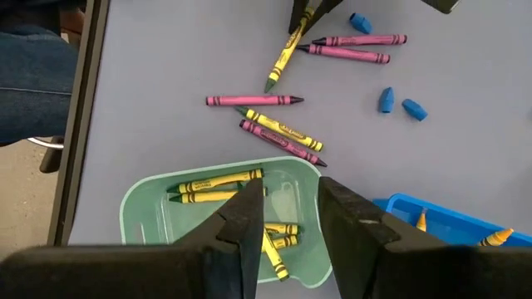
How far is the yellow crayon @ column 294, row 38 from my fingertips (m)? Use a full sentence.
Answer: Distance from the claw tips to the yellow crayon @ column 294, row 38 is estimated at 0.192 m.
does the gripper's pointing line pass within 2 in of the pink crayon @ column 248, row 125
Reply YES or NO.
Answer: YES
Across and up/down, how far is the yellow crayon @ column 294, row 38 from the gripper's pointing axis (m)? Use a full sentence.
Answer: The alignment correction needed for the yellow crayon @ column 294, row 38 in the tool frame is 0.017 m to the right and 0.062 m up.
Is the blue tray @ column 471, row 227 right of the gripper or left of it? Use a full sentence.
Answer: For alignment with the blue tray @ column 471, row 227, the direction of travel is right.
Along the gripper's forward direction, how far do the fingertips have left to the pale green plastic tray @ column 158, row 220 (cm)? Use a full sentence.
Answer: The remaining forward travel before the fingers are even with the pale green plastic tray @ column 158, row 220 is 11.5 cm.
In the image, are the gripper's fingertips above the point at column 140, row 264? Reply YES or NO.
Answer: YES.
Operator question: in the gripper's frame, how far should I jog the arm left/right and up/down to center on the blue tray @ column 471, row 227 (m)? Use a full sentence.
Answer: In the end effector's frame, pointing the fingers straight at the blue tray @ column 471, row 227 calls for a shift of 0.164 m to the right and 0.088 m down.
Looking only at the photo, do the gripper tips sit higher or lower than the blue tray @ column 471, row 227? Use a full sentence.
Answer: In the photo, the gripper tips appear higher than the blue tray @ column 471, row 227.
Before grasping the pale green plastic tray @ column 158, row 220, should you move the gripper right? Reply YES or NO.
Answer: NO
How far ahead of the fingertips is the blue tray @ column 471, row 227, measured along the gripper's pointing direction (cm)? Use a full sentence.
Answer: The along-axis distance from the fingertips to the blue tray @ column 471, row 227 works out to 9.4 cm.
